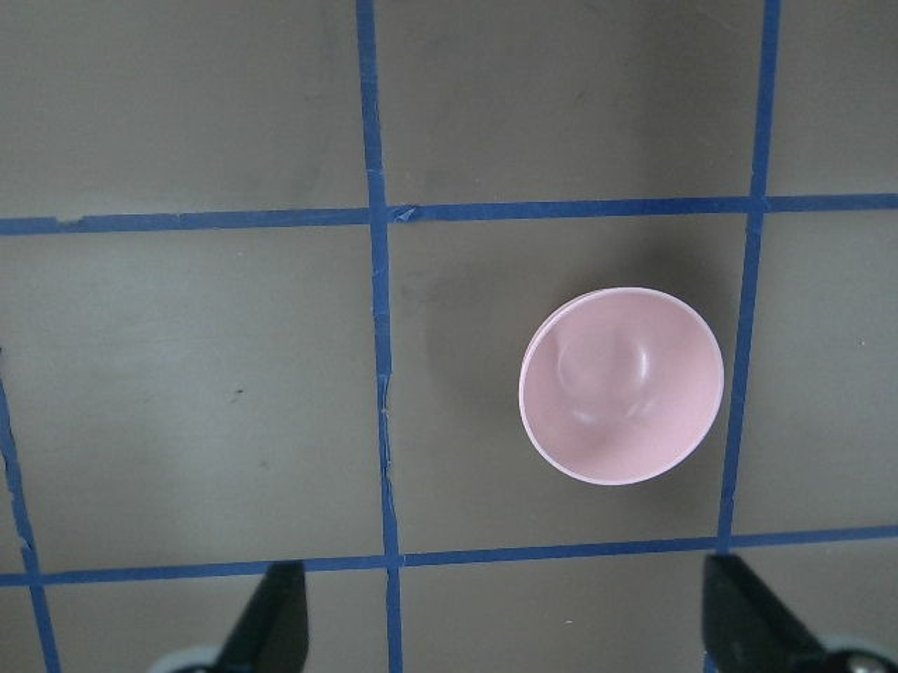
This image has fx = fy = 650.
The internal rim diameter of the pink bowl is 11.2cm.
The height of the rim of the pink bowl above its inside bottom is 5.0cm.
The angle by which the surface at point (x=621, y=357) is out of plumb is 84 deg.
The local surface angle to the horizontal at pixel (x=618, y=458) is 71 deg.
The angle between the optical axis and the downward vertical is 15 deg.
